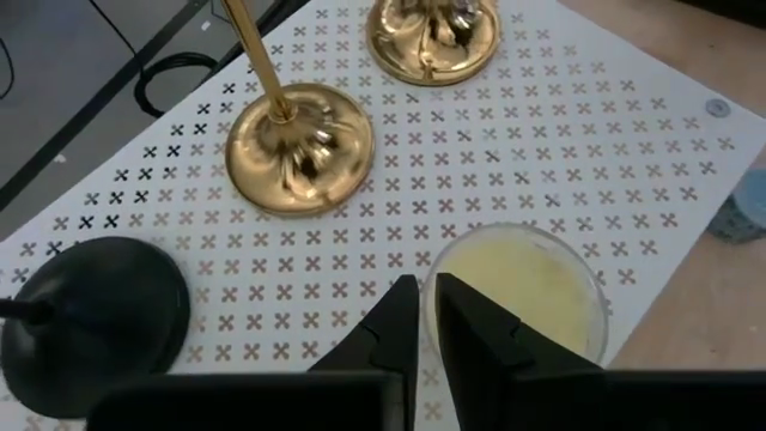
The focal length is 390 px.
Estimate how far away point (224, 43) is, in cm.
150.2
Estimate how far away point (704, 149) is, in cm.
16.7
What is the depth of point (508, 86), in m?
0.18
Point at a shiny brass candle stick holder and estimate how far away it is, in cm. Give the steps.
Position in the image: (432, 36)
Opposite edges: (368, 43), (498, 43)
Apparent span = 498 - 368 = 130 px
Physical span ≈ 6.4 cm
Depth = focal length × physical span / apparent span = 390 × 6.4 / 130 = 19.2 cm
